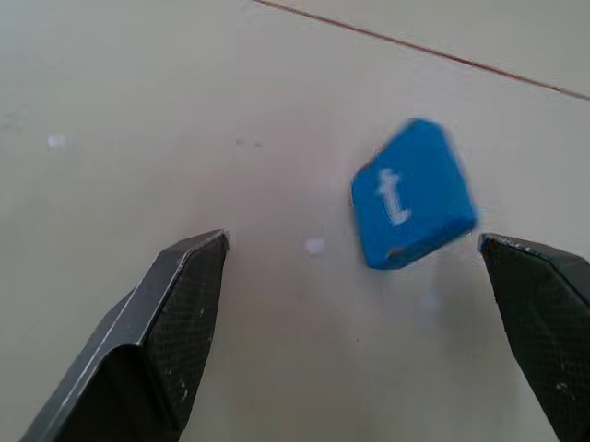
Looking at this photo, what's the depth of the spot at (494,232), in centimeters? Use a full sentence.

Relative to the camera, the spot at (494,232) sits at a depth of 10.0 centimeters.

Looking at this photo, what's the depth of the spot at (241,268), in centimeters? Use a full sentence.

Relative to the camera, the spot at (241,268) sits at a depth of 9.7 centimeters.

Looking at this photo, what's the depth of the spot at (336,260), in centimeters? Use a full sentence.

Relative to the camera, the spot at (336,260) sits at a depth of 10.0 centimeters.

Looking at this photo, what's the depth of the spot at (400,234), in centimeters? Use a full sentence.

Relative to the camera, the spot at (400,234) sits at a depth of 8.7 centimeters.

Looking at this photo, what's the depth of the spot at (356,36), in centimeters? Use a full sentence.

Relative to the camera, the spot at (356,36) sits at a depth of 14.3 centimeters.

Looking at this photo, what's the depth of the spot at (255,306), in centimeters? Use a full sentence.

Relative to the camera, the spot at (255,306) sits at a depth of 9.2 centimeters.

